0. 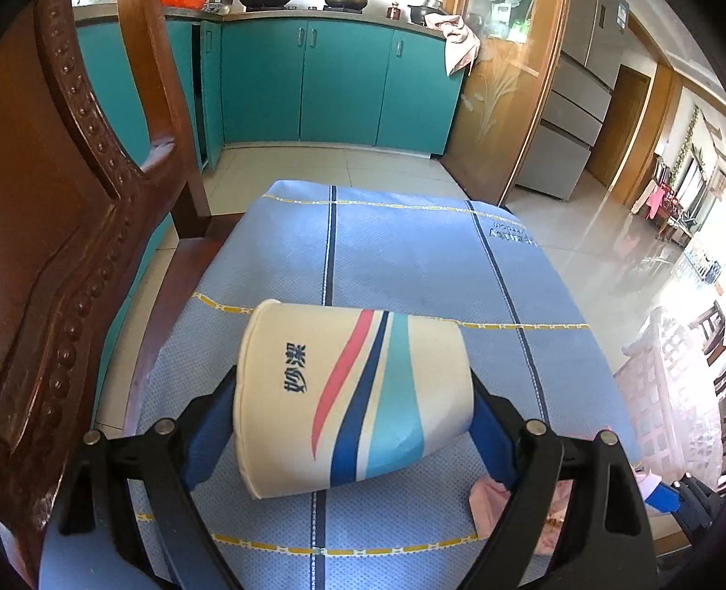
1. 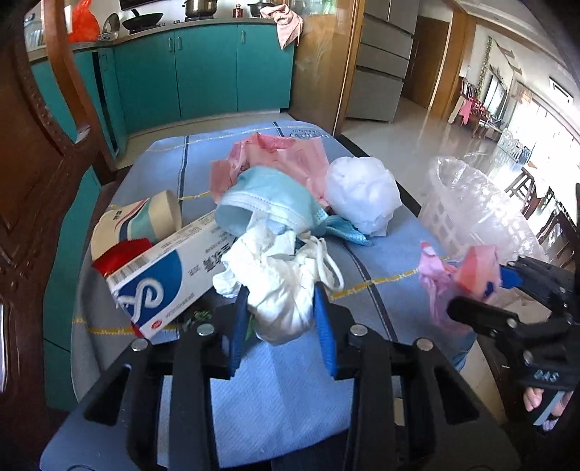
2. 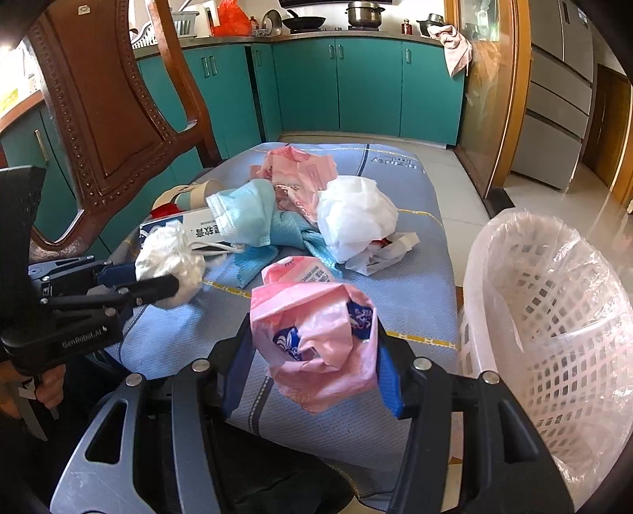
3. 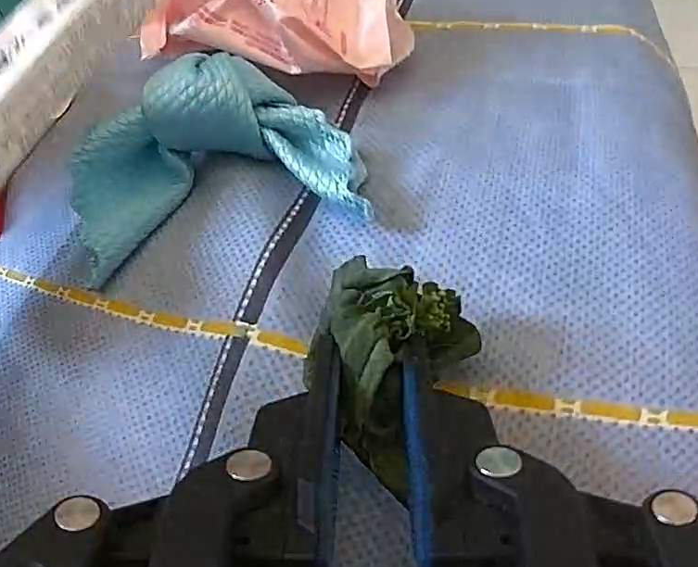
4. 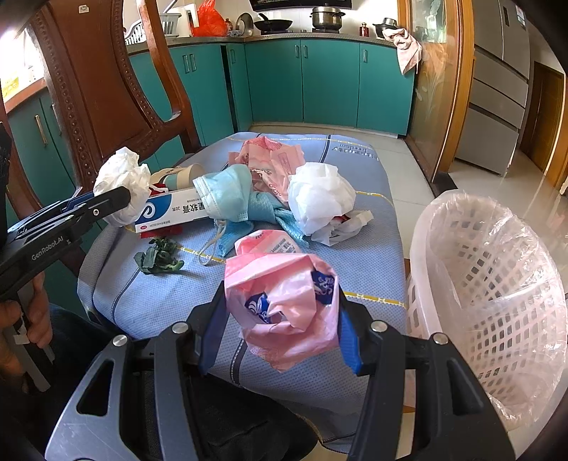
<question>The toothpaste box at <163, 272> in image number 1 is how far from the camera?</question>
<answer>roughly 0.136 m</answer>
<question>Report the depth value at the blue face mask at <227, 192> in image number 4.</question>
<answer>roughly 0.213 m</answer>
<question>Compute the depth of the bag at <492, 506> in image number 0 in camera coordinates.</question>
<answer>roughly 0.120 m</answer>
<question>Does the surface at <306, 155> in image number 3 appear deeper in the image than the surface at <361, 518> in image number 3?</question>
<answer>yes</answer>
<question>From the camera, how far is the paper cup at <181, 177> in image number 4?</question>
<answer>roughly 0.282 m</answer>
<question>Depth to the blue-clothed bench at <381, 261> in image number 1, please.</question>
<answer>roughly 0.203 m</answer>
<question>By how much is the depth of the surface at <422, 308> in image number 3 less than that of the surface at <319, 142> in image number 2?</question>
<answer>1.399 m</answer>
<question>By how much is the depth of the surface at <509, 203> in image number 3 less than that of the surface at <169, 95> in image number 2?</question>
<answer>0.425 m</answer>
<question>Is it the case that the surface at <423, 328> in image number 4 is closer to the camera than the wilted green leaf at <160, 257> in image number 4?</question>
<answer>yes</answer>
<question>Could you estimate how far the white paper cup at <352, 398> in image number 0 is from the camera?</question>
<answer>roughly 0.090 m</answer>
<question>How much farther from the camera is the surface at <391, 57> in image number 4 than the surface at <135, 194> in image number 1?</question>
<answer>0.766 m</answer>
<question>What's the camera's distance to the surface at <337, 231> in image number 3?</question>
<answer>roughly 0.170 m</answer>
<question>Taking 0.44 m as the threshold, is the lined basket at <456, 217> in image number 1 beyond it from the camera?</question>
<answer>no</answer>
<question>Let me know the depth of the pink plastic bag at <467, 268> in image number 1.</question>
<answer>roughly 0.102 m</answer>
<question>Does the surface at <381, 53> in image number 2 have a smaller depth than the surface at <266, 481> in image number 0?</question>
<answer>no</answer>
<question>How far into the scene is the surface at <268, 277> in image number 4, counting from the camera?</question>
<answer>roughly 0.101 m</answer>
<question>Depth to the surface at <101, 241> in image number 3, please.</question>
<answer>roughly 0.177 m</answer>
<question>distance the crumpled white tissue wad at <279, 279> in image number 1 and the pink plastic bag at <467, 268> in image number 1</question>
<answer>roughly 0.118 m</answer>
